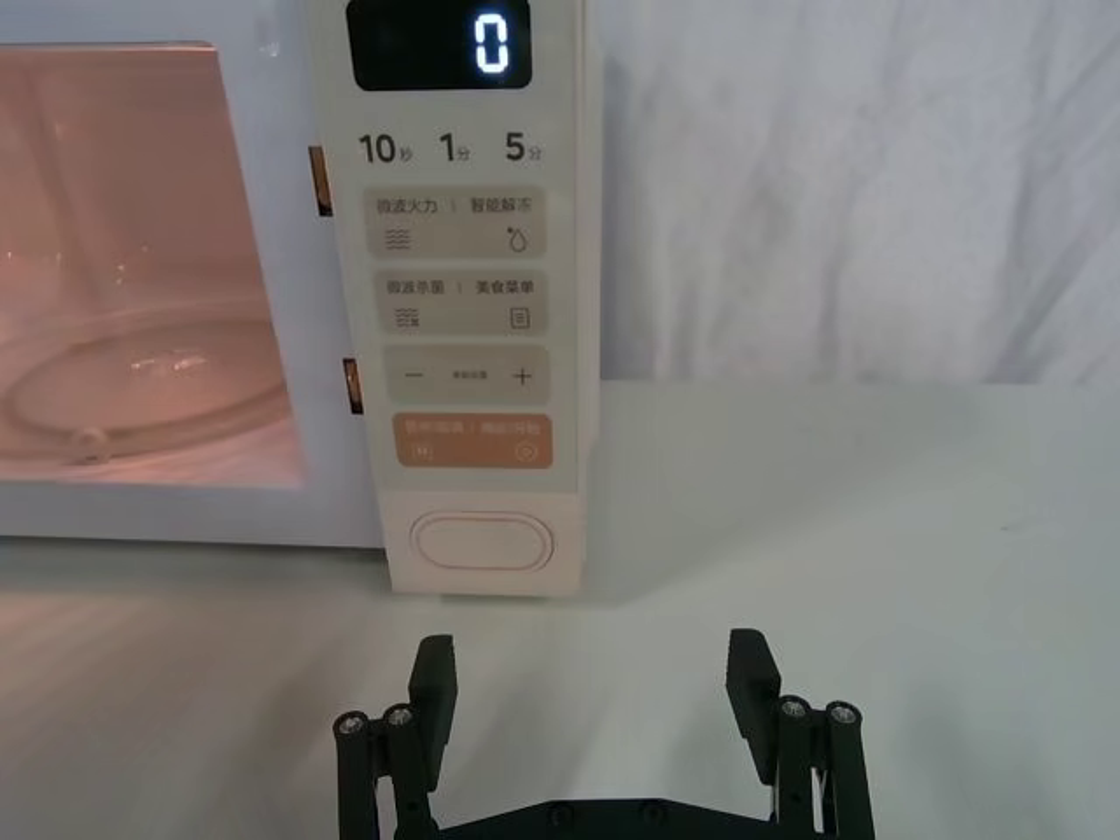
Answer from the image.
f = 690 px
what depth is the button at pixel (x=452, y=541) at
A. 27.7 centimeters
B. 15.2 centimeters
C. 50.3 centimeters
A
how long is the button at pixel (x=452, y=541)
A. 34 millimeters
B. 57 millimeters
B
